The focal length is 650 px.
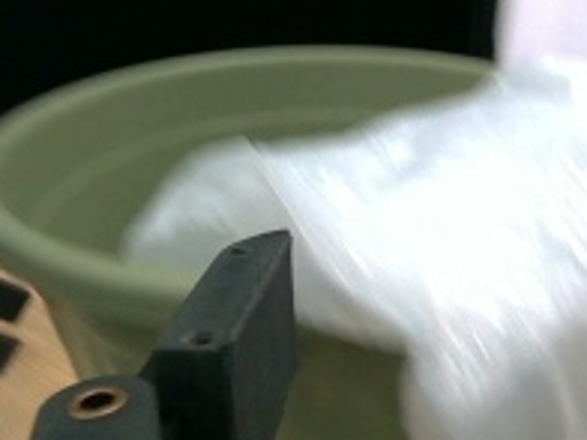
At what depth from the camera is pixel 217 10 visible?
4.599ft

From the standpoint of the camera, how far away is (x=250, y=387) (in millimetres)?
78

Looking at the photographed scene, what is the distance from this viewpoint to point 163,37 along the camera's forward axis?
1.347m

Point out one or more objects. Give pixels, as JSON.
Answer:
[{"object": "bag", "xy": [516, 333]}]

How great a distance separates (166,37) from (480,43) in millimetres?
748

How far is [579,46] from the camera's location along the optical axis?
172.2 cm

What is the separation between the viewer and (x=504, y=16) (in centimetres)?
182.7

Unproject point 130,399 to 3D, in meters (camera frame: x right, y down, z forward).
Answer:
(-0.016, 0.018, 0.068)

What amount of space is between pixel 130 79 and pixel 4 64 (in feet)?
3.303

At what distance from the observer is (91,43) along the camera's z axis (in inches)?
49.95

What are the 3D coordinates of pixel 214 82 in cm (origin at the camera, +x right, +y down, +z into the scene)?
(-3.5, -6.3, 31.2)

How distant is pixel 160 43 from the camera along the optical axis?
134.7cm

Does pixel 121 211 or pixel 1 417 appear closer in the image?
pixel 121 211

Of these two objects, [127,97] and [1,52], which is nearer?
[127,97]

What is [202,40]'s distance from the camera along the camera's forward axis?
140.2cm

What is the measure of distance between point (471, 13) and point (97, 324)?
59.24 inches

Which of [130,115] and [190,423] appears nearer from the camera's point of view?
[190,423]
